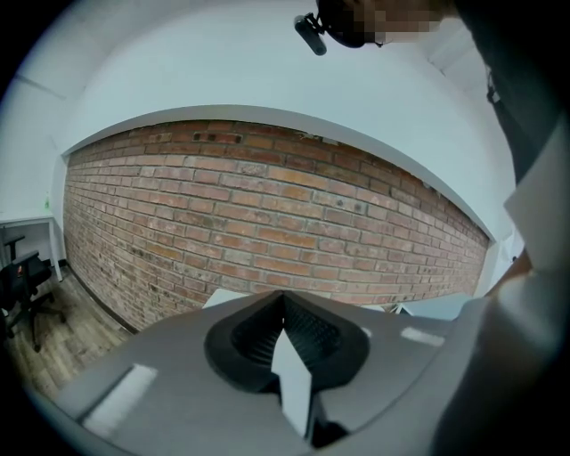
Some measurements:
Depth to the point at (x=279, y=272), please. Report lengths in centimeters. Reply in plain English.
The point at (x=279, y=272) sits 51.6 centimetres from the camera.
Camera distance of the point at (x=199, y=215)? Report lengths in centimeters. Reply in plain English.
The distance between the lens and the point at (x=199, y=215) is 48.0 centimetres.
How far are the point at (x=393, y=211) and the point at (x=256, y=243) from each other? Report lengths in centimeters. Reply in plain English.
The real-world distance between the point at (x=393, y=211) and the point at (x=256, y=243) is approximately 61.7 centimetres.
